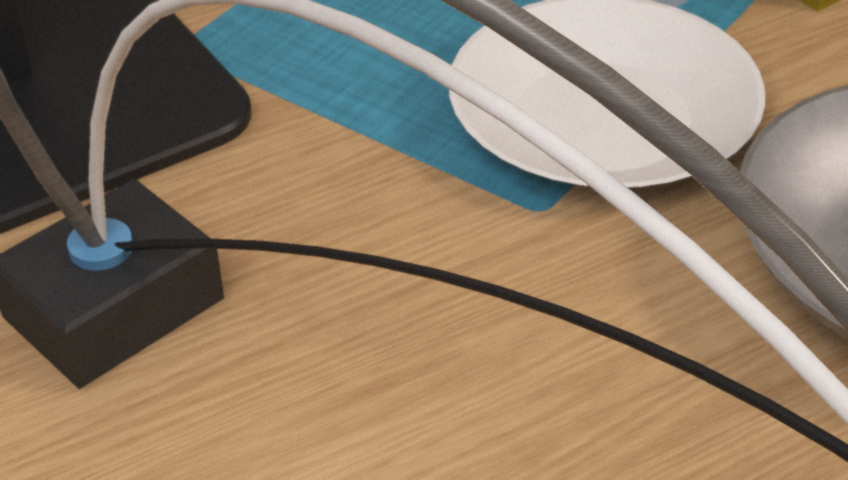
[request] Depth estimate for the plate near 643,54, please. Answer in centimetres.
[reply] 77.1 centimeters
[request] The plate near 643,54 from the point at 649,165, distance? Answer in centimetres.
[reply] 8.1 centimeters
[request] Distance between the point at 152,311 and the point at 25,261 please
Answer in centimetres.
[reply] 5.5 centimeters
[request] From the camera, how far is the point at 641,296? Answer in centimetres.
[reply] 66.0 centimeters
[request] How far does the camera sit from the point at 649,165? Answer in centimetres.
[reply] 71.5 centimeters
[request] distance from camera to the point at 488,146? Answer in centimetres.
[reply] 69.8 centimeters
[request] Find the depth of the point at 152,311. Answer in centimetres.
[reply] 63.1 centimeters
